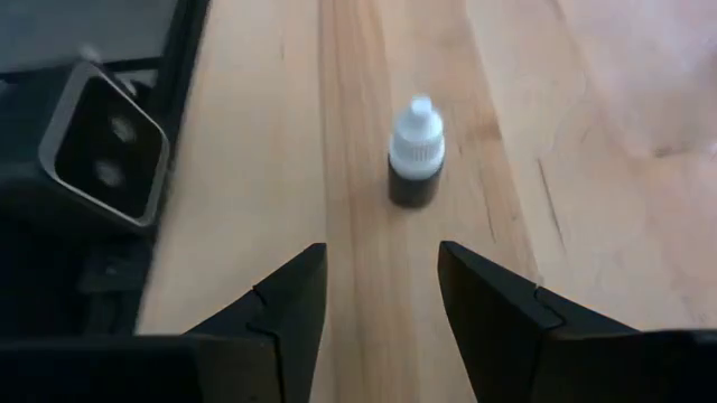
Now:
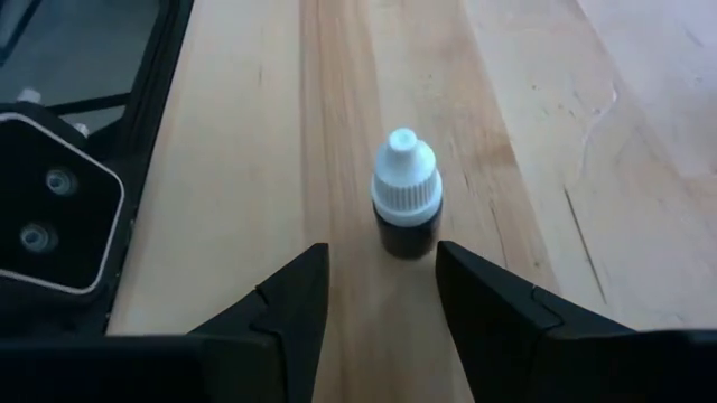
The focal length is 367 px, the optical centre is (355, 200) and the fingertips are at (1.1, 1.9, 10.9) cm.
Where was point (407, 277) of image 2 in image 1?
[411, 226]
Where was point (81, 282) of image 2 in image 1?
[135, 213]
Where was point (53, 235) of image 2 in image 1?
[118, 172]
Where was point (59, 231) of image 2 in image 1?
[123, 169]
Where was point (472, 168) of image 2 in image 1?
[465, 140]
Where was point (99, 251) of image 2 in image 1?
[148, 190]
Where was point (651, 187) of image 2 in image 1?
[606, 163]
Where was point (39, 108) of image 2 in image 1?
[102, 66]
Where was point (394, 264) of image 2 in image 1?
[401, 215]
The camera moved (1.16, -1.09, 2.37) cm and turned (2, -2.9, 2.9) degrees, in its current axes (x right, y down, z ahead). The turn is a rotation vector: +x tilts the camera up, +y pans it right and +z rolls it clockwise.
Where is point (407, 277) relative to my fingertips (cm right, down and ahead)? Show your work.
Match in image 1: (411, 226)
Lens distortion: small
Without the rotation = (411, 226) rotated by (-2, 2.9, -2.9) degrees = (432, 236)
Disparity in y = 236 - 277 = -41 px
Pixels from centre = 236 - 200 = 36 px
Depth = (focal length * move down - pixels from centre * move ahead) / disparity = (367 * (-1.09) - 36 * 2.37) / (-41) = (-400.03 - 85.32) / (-41) = -485.35 / (-41) = 11.8 cm
Right of the camera = (x - centre x) * depth / focal length = (407 - 355) * 11.8 / 367 = 1.7 cm
Down from the camera = (y - centre y) * depth / focal length = (277 - 200) * 11.8 / 367 = 2.5 cm
From the fingertips = (right, down, depth) - fingertips = (1.7, 2.5, 11.8) - (1.1, 1.9, 10.9) = (0.6, 0.6, 0.9) cm
Is that point where the fingertips would close? maybe
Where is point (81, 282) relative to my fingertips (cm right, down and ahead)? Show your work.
Match in image 1: (135, 213)
Lens distortion: small
Without the rotation = (135, 213) rotated by (-2, 2.9, -2.9) degrees = (160, 236)
Disparity in x = 160 - 81 = 79 px
Pixels from centre = 160 - 355 = -195 px
Depth = (focal length * move right - pixels from centre * move ahead) / disparity = (367 * 1.16 - (-195) * 2.37) / 79 = (425.72 - (-462.15)) / 79 = 887.87 / 79 = 11.2 cm
Right of the camera: about -8.5 cm
Down from the camera: about 2.6 cm
From the fingertips = (right, down, depth) - fingertips = (-8.5, 2.6, 11.2) - (1.1, 1.9, 10.9) = (-9.6, 0.7, 0.3) cm
Is that point where the fingertips would close? no
